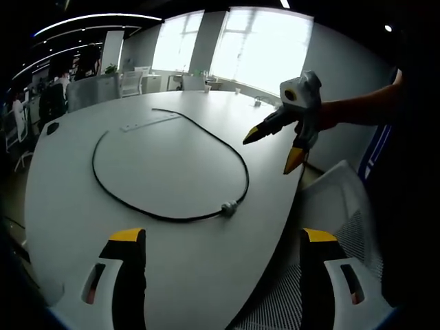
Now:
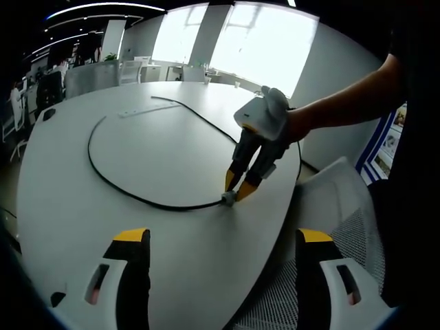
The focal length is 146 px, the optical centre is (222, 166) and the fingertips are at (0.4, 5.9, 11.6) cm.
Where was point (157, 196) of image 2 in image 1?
[158, 209]
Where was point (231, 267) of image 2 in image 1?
[231, 273]
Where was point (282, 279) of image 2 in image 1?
[283, 284]
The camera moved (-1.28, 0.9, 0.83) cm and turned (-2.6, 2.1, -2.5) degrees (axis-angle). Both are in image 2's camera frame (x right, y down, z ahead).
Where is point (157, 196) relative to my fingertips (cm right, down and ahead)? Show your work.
Match in image 1: (158, 209)
Lens distortion: small
Without the rotation = (158, 209) rotated by (2.6, -2.1, 2.5) degrees = (151, 200)
Parallax in x = 151 - 157 = -6 px, too small to triangulate
Depth by eye ≈ 23.7 cm
Right of the camera ≈ -11.6 cm
Down from the camera ≈ 5.4 cm
From the fingertips = (right, down, depth) - fingertips = (-11.6, 5.4, 23.7) - (0.4, 5.9, 11.6) = (-12.0, -0.5, 12.1) cm
Is that point where the fingertips would close? no
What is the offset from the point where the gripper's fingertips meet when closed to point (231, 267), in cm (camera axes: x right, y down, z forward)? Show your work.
Match in image 1: (231, 273)
Lens distortion: large, but it has little effect on this depth
Without the rotation = (231, 273) rotated by (2.6, -2.1, 2.5) degrees = (221, 263)
Parallax in x = 221 - 231 = -10 px
Pixels from centre = 221 - 222 = -1 px
Depth = (focal length × move right - pixels from centre × move ahead) / parallax = (146 × (-1.28) - (-1) × 0.83) / (-10) = (-186.88 - (-0.83)) / (-10) = -186.05 / (-10) = 18.6 cm
Right of the camera ≈ 1.4 cm
Down from the camera ≈ 15.7 cm
From the fingertips = (right, down, depth) - fingertips = (1.4, 15.7, 18.6) - (0.4, 5.9, 11.6) = (1.0, 9.8, 7.0) cm
Is that point where the fingertips would close? no
